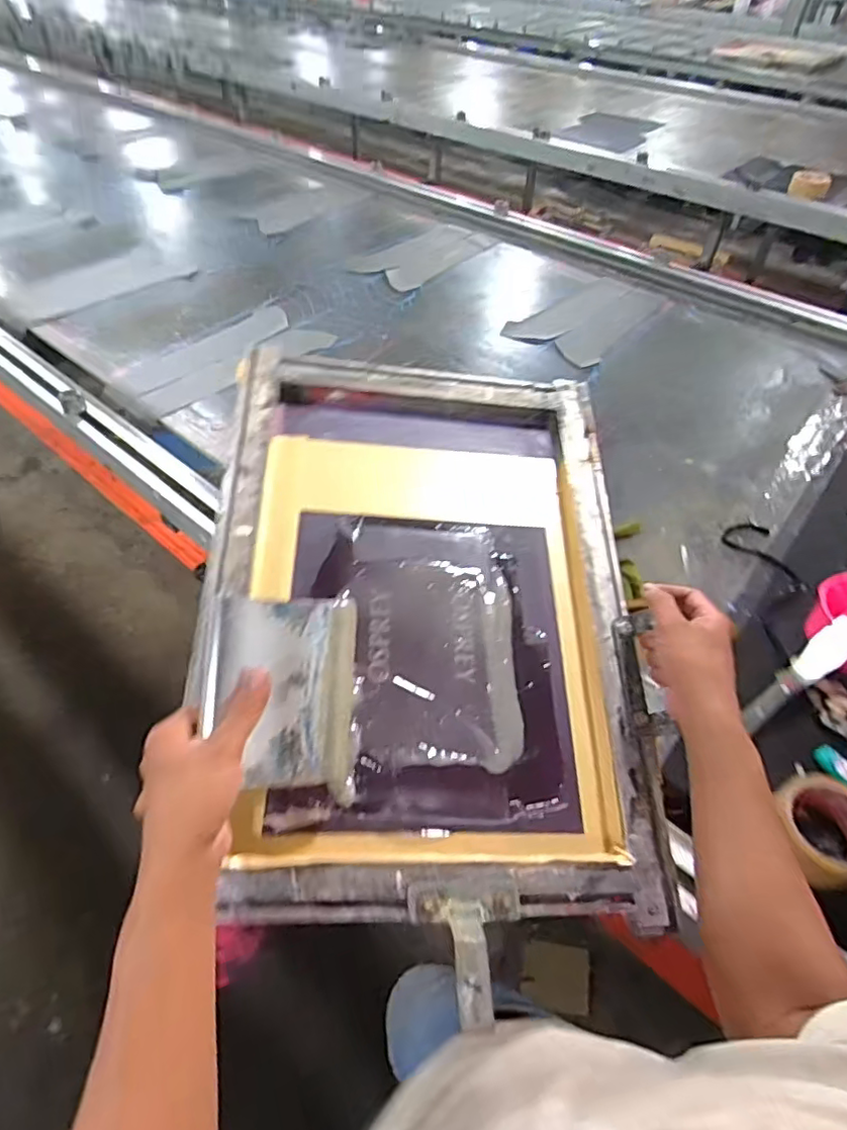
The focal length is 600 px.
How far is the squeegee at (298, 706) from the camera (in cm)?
45.5
